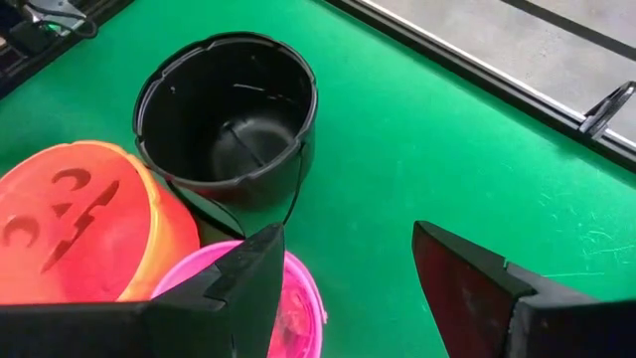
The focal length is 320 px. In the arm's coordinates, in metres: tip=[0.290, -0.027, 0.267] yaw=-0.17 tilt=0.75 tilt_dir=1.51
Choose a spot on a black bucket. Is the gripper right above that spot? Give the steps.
Black bucket: pixel (229, 98)
Where the gripper would land: (358, 287)
Error right in the image ≈ -0.154 m
Error up in the image ≈ 0.222 m
Image right, in the arm's axes = (cos(yaw), sin(yaw)) = (cos(-0.17), sin(-0.17)) = (0.986, -0.169)
Image up, in the arm's axes = (-sin(yaw), cos(yaw)) = (0.169, 0.986)
Move = error right · image right + error up · image up = -0.154 · (0.986, -0.169) + 0.222 · (0.169, 0.986) = (-0.114, 0.245) m
Target = tip + move = (0.290, -0.027) + (-0.114, 0.245) = (0.176, 0.218) m
Length of the move = √((-0.114)² + 0.245²) = 0.270 m
Lined up (within 0.02 m)? 0.270 ≥ 0.02, so no
